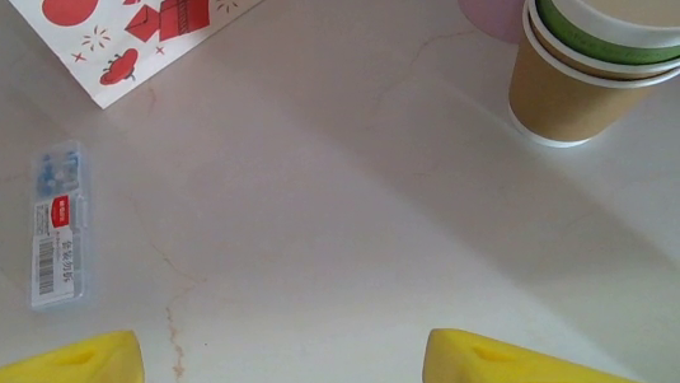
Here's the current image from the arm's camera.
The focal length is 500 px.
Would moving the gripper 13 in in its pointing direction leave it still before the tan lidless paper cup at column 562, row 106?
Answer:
Nope
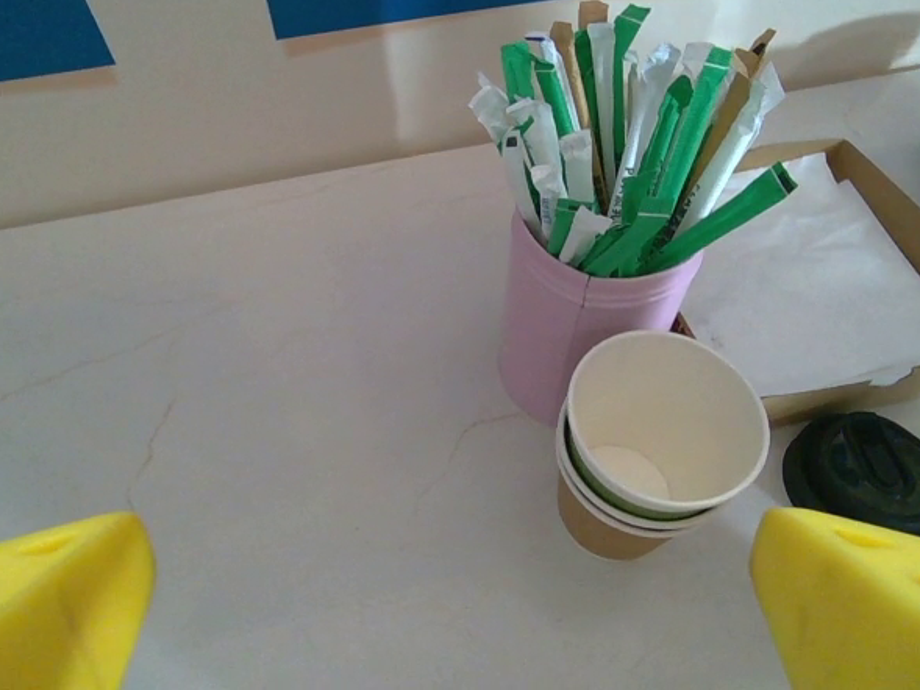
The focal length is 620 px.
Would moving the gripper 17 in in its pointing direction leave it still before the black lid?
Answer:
Nope
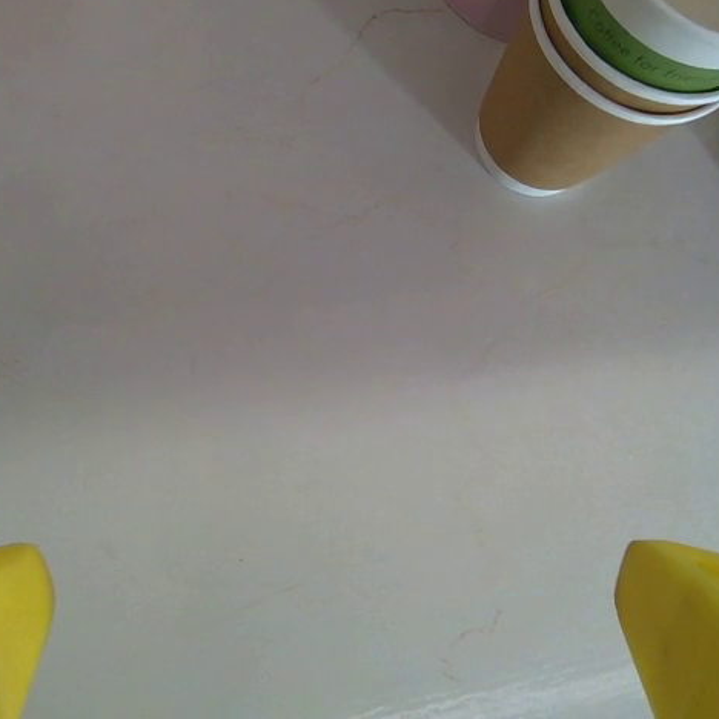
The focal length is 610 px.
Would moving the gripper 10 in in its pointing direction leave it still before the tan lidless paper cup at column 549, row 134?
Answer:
Nope
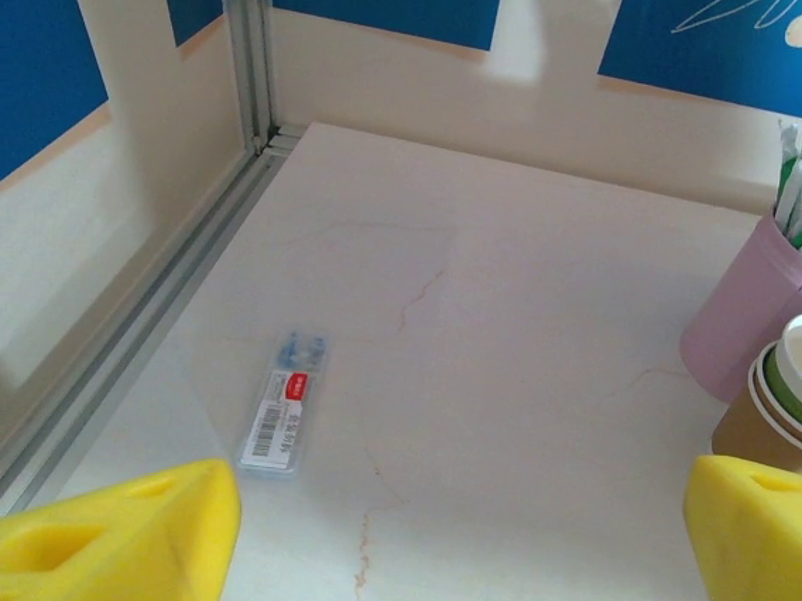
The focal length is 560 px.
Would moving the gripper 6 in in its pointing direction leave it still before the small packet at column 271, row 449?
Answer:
Yep
